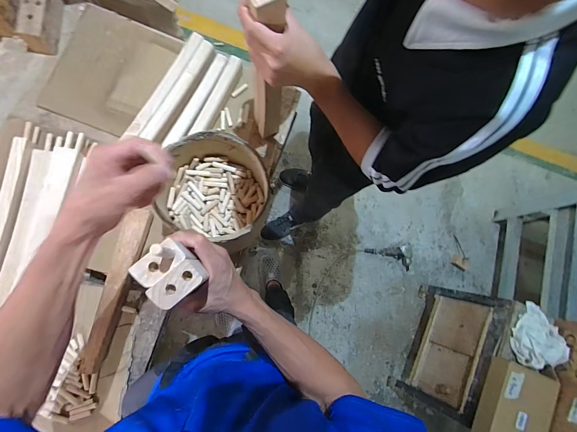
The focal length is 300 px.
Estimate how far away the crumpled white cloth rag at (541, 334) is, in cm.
102.2
